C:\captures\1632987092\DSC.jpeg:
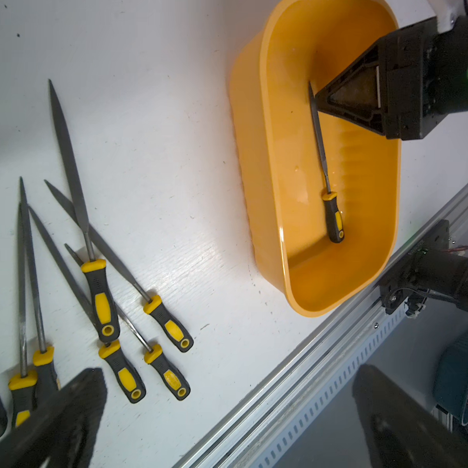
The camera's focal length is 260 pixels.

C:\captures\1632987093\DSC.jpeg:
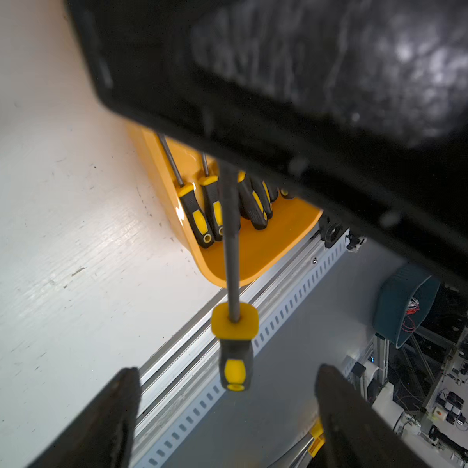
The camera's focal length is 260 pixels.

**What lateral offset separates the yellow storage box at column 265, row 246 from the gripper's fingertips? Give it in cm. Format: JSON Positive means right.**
{"right_cm": 3.1}

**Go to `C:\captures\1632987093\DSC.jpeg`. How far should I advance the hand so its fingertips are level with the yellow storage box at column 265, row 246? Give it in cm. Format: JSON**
{"estimate_cm": 14.8}

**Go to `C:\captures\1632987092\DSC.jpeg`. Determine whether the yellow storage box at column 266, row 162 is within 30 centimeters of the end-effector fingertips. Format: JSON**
{"estimate": true}

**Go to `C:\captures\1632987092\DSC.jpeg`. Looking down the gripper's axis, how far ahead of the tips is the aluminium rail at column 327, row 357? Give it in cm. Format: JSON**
{"estimate_cm": 20.4}

